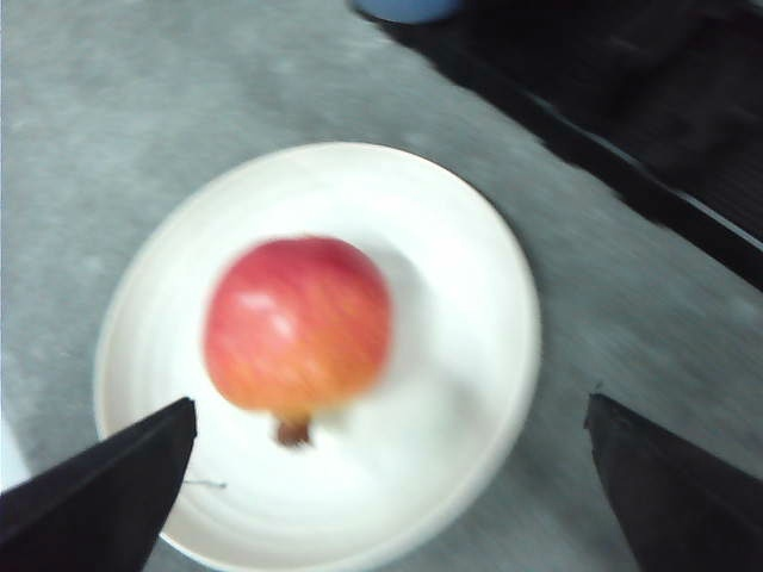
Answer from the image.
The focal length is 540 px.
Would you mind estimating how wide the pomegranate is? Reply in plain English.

Maybe 78 mm.

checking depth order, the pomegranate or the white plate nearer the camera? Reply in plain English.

The pomegranate, I think.

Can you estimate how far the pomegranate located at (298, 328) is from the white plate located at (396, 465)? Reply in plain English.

It's about 81 mm.

